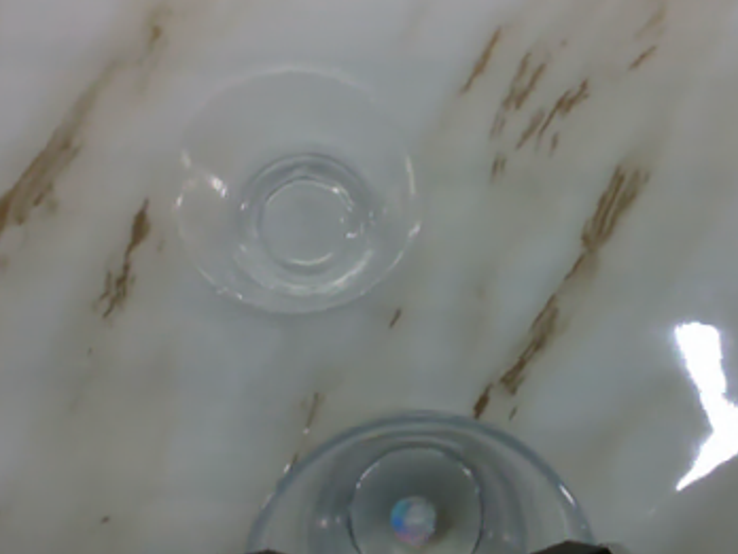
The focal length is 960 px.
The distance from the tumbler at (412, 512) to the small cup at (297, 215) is 12.1 cm.
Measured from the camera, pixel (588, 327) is 36.5 cm away.
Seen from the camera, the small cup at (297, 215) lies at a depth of 36.5 cm.
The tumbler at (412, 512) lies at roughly 36.2 cm from the camera.
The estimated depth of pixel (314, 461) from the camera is 36.0 cm.
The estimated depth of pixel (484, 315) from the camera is 36.5 cm.
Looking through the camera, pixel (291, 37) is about 37.0 cm away.
